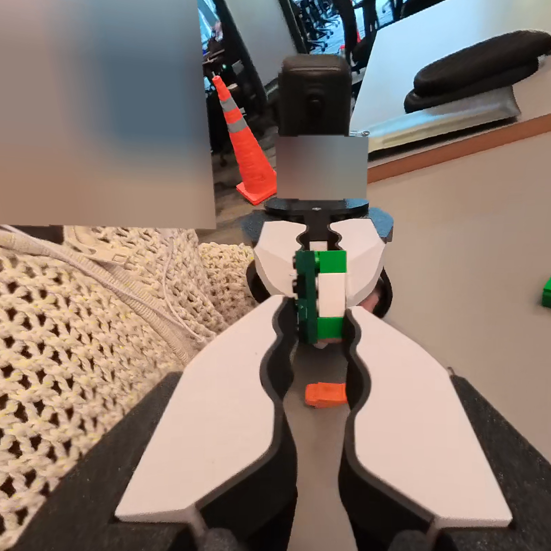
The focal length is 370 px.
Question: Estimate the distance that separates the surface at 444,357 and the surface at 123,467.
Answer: approx. 240 mm

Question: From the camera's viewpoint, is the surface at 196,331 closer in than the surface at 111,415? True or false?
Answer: false

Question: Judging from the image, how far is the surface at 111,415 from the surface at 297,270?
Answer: approx. 111 mm

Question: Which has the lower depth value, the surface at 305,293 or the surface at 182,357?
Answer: the surface at 305,293

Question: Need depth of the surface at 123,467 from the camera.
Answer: approx. 69 mm

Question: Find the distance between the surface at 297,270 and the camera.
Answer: approx. 140 mm

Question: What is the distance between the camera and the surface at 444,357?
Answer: approx. 253 mm

